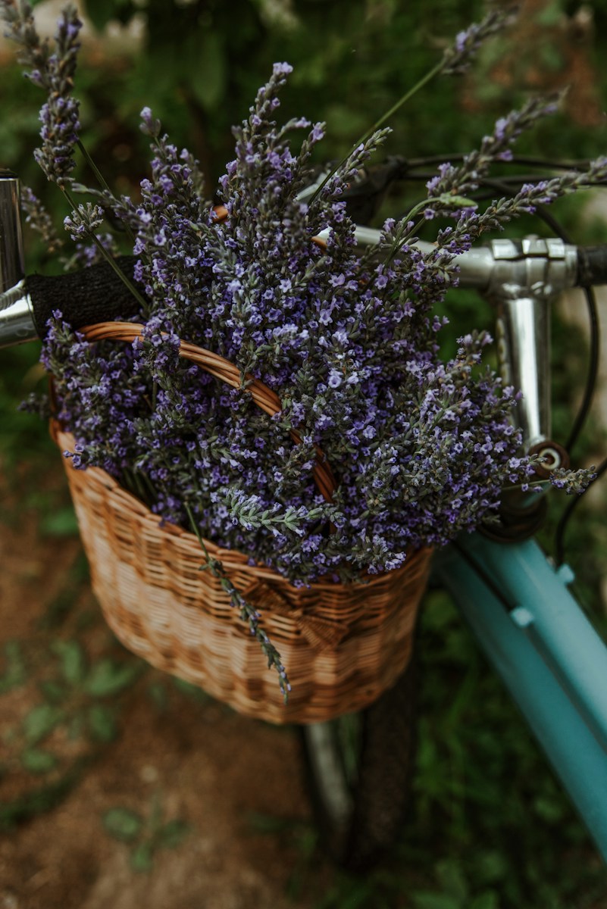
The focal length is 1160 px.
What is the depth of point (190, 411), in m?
0.834
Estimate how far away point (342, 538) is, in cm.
81.8
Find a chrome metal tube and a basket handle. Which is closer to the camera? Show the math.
Chrome metal tube: at (527, 362), depth ~ 94.2 cm
Basket handle: at (225, 376), depth ~ 79.8 cm
Compare the depths: 79.8 < 94.2
Answer: basket handle
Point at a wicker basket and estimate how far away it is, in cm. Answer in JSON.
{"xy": [204, 618], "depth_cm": 92.3}
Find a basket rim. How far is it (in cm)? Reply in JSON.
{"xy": [213, 548], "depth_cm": 85.3}
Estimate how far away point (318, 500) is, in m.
0.815
